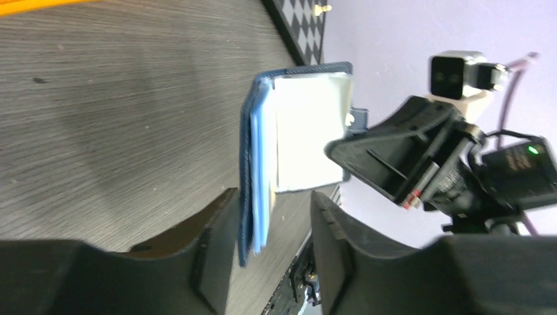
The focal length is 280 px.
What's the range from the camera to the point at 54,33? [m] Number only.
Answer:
0.172
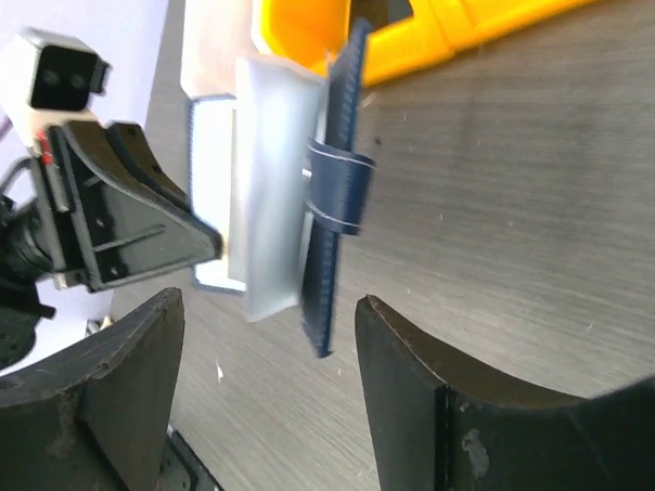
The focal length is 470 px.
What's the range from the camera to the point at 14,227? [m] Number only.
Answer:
0.283
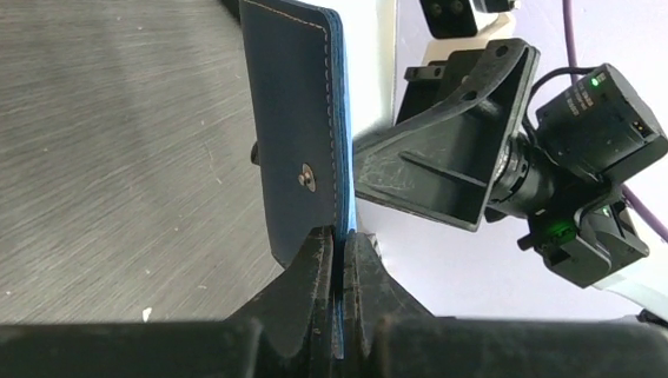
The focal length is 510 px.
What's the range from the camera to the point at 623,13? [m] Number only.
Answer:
0.677
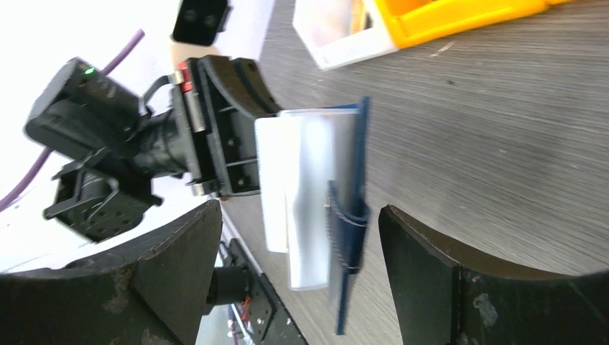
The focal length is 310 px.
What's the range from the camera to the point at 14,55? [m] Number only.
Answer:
0.496
